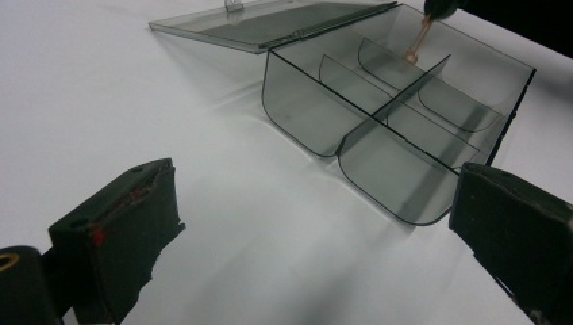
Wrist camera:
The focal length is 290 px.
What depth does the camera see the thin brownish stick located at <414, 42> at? It's roughly 27.0 centimetres from the lens.
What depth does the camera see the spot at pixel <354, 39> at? It's roughly 23.2 centimetres from the lens.
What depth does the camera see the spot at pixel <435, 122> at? It's roughly 22.7 centimetres from the lens.
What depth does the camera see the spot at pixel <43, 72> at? It's roughly 17.7 centimetres from the lens.
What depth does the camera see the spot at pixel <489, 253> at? It's roughly 7.5 centimetres from the lens.
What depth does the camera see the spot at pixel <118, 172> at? It's roughly 14.2 centimetres from the lens.
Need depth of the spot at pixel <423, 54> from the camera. Looks like 27.5 centimetres.
